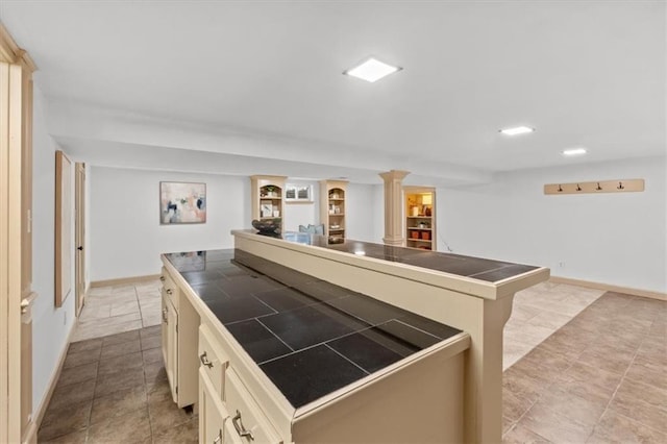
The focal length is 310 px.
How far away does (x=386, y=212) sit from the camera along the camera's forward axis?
498cm

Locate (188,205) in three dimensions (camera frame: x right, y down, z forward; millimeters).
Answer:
(-2789, -310, 5859)

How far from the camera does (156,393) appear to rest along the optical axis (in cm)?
225

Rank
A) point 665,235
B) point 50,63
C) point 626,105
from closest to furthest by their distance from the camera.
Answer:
point 50,63
point 626,105
point 665,235

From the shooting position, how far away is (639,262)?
491 centimetres

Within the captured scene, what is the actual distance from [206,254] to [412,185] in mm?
5339

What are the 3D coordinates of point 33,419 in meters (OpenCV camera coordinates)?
(-1.76, 1.16, 1.79)

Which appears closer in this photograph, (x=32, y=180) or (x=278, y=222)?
(x=32, y=180)

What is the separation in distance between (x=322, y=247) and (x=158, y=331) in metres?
2.58

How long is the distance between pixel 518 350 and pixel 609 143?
9.52 feet

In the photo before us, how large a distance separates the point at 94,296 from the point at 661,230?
28.7 ft

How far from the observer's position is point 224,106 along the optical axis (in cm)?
253

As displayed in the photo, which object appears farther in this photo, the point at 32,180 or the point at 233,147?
the point at 233,147

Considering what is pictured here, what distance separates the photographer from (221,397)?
1104 millimetres

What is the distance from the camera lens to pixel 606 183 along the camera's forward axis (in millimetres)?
5160

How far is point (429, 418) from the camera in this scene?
0.98 metres

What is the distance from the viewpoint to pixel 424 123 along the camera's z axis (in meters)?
3.03

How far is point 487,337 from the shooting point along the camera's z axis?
1052mm

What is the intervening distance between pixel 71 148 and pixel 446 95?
3.42 meters

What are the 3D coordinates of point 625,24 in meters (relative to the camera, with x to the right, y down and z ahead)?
(1.37, -0.93, 1.43)

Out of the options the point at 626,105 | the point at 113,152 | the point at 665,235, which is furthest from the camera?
the point at 665,235

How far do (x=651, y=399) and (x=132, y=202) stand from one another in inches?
270

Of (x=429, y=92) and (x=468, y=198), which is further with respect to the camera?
(x=468, y=198)
